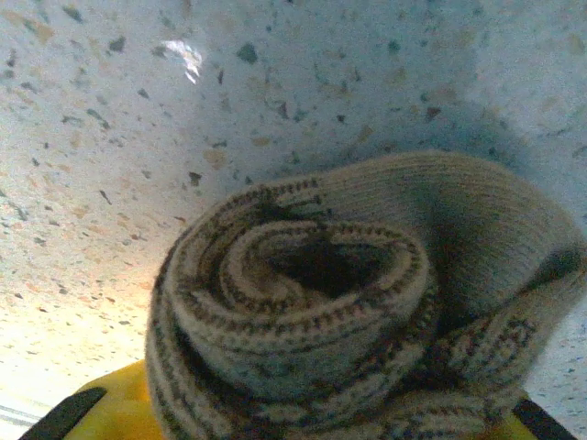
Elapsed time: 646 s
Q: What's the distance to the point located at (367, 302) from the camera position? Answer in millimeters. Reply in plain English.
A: The scene depth at the point located at (367, 302) is 54 mm.
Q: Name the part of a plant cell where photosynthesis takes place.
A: The chloroplast
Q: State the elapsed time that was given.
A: 646 s
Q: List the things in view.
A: Rolled knitted fabric, speckled surface, yellow and black gripper parts
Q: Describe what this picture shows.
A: A rolled-up beige knitted item with dark brown patterning is seen close up against a pale speckled surface, with yellow and black parts at the bottom edge.
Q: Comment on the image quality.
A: Grainy and slightly soft, with uneven lighting
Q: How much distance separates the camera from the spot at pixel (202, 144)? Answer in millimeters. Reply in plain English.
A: The camera is separated from the spot at pixel (202, 144) by 61 mm.
